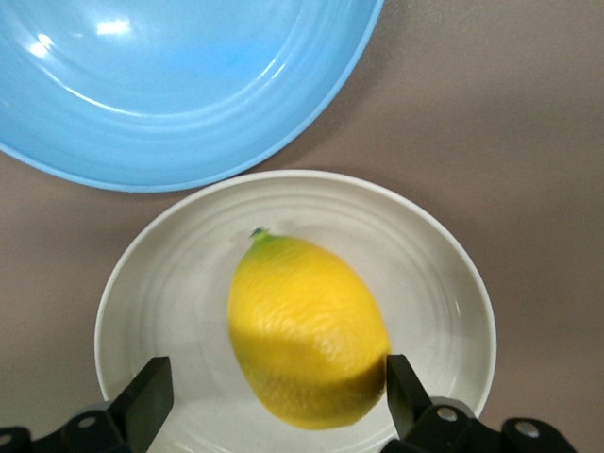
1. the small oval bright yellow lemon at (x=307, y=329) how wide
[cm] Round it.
Approximately 7 cm.
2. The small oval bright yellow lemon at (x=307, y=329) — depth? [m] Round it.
Approximately 0.14 m.
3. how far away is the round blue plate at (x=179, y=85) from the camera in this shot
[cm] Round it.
Approximately 16 cm.
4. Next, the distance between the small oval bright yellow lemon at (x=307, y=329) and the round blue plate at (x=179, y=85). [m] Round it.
Approximately 0.12 m.
